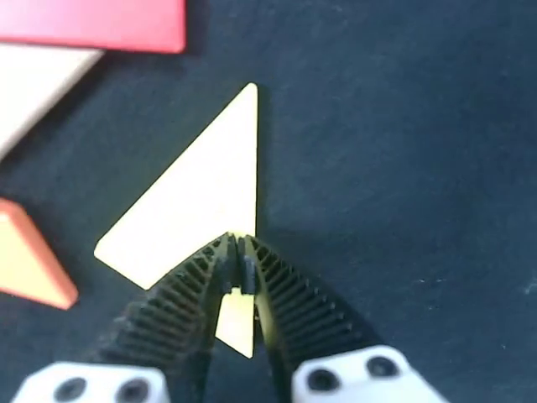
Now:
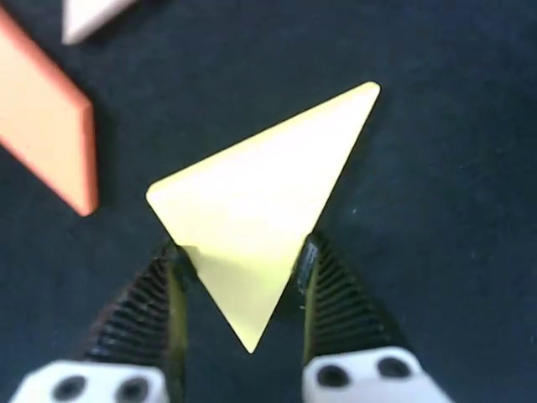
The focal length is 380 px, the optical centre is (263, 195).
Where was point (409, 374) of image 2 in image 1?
on the gripper
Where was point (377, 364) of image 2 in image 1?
on the gripper
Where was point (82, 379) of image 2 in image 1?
on the gripper
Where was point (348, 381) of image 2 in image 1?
on the gripper
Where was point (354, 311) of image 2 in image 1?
on the gripper
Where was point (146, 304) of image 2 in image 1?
on the gripper
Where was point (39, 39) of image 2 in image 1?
out of view
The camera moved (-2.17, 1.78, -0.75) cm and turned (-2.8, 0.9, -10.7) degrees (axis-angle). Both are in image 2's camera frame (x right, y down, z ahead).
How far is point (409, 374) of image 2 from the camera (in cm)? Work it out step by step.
In image 1: it moves with the camera, so can't triangulate
Estimated depth ≈ 7.5 cm
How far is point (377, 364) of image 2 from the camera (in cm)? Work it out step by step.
In image 1: it moves with the camera, so can't triangulate
Estimated depth ≈ 7.7 cm
